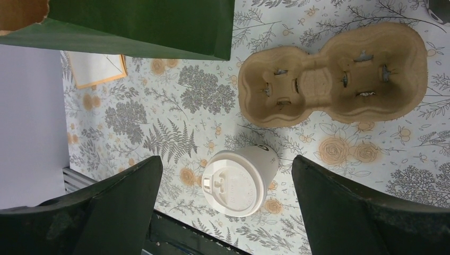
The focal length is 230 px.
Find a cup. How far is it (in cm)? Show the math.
Position in the image: (239, 172)
Endpoints: (208, 163), (267, 189)
Span in the image = √((267 - 208)² + (189 - 163)²) = 64 px
Physical span ≈ 8.1 cm
Depth = focal length · physical span / span in the image = 230 · 8.1 / 64 = 29.1 cm
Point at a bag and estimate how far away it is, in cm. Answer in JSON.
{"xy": [141, 28], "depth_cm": 22.7}
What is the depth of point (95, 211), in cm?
7.6
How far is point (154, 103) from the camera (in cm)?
49.5
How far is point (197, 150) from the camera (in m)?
0.459
